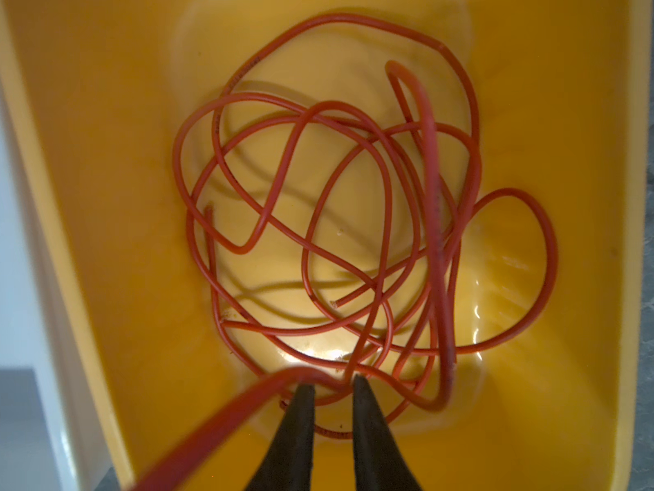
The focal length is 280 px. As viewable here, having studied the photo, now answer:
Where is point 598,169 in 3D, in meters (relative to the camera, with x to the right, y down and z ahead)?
(0.080, -0.021, 0.078)

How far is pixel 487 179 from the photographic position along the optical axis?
0.412 feet

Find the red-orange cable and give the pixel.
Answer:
(433, 191)

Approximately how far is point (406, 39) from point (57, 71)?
0.127m

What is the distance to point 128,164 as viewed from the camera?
0.099 metres

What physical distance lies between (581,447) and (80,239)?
177mm

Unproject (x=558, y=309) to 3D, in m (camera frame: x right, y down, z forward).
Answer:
(0.085, 0.022, 0.100)

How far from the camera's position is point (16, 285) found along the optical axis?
14.9cm

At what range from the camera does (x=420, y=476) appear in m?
0.128

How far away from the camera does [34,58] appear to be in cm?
7.3

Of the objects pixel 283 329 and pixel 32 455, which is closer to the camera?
pixel 283 329

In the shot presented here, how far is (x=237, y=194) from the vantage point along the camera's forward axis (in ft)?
0.442

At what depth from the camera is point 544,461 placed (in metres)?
0.109

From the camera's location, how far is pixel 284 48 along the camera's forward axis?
0.123 m

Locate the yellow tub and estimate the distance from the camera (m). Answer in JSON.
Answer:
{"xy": [106, 213], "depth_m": 0.090}

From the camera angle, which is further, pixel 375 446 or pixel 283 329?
pixel 283 329

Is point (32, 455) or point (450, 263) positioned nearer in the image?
point (450, 263)

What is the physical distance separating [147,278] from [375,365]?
113mm

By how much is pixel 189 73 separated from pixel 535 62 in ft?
0.453
